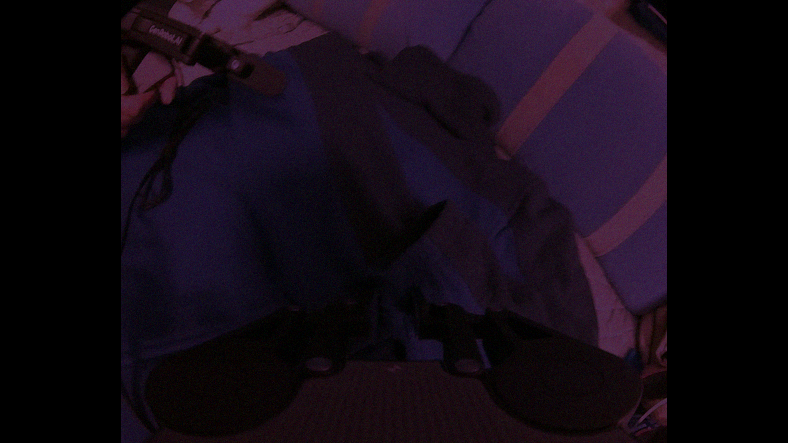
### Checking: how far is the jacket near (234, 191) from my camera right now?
0.20 m

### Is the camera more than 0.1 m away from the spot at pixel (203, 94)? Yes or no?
Yes

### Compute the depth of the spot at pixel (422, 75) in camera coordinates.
0.34 m

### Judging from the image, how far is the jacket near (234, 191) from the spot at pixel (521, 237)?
0.30 m

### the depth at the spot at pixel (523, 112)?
0.31 m

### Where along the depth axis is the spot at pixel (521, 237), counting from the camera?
0.26 m

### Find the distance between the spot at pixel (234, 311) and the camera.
0.15 m

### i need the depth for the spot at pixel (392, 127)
0.31 m

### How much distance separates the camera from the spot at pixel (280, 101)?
0.25 m

